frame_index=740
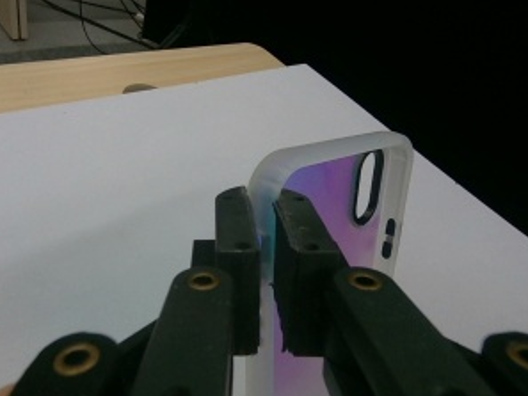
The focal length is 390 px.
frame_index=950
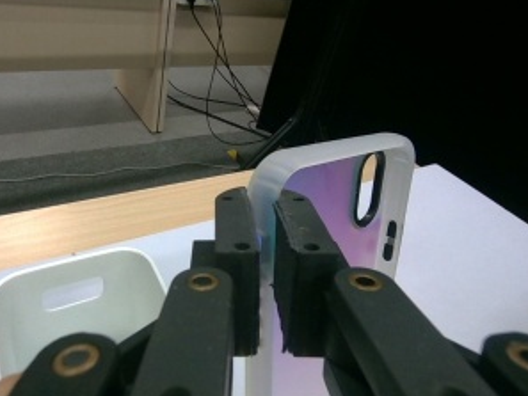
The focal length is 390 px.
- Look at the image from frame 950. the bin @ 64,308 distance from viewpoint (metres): 0.244
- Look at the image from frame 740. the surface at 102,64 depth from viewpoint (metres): 0.411
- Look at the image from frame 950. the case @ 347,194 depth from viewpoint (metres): 0.176
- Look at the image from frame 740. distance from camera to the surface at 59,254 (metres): 0.229
